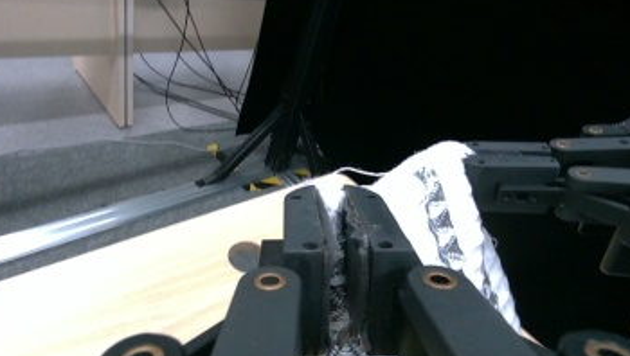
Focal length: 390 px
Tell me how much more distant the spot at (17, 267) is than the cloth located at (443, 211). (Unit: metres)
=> 0.88 m, approximately.
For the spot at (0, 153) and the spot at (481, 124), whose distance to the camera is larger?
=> The spot at (0, 153) is more distant.
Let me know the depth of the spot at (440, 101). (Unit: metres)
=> It's roughly 1.12 m from the lens.
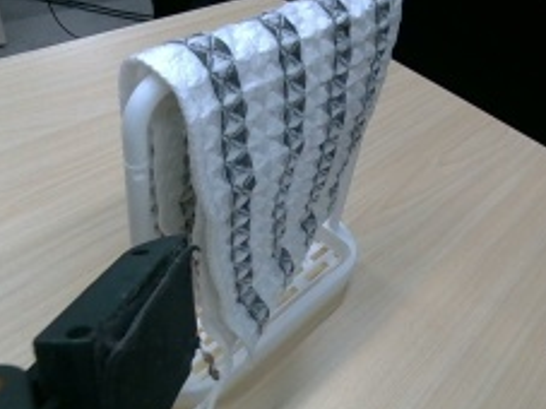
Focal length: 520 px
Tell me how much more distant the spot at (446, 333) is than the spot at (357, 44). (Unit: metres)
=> 0.11 m, approximately.
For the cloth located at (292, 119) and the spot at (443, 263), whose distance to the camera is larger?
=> The spot at (443, 263) is more distant.
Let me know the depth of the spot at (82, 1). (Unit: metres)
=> It's roughly 1.94 m from the lens.
